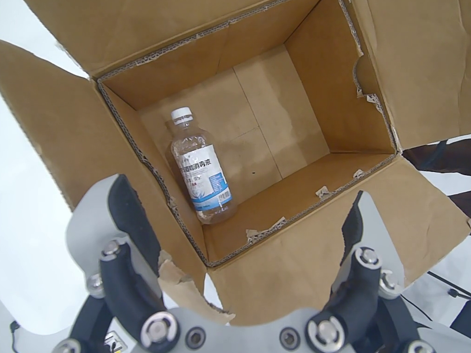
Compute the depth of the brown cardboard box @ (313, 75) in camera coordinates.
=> It's roughly 14.7 inches from the lens.
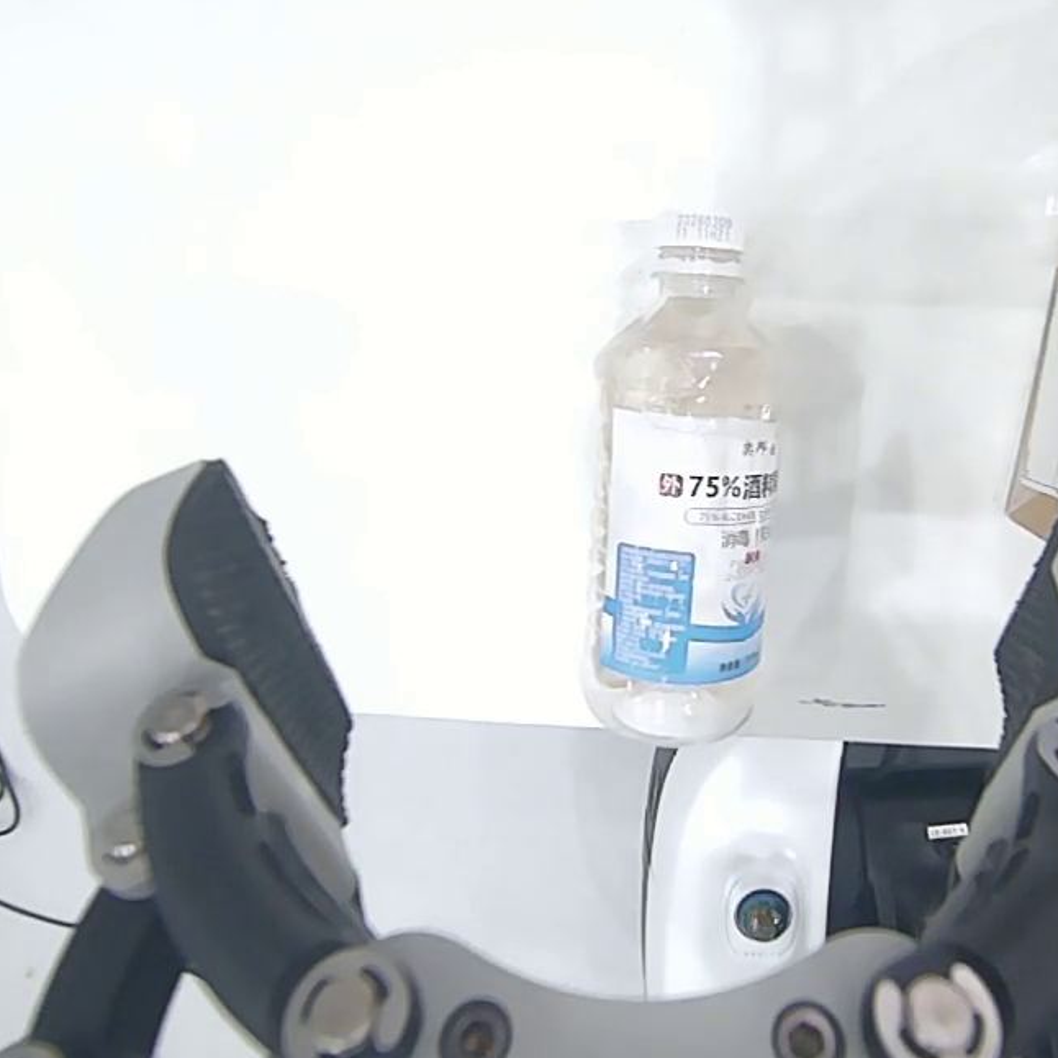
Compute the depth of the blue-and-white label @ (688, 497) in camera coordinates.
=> It's roughly 9.7 inches from the lens.
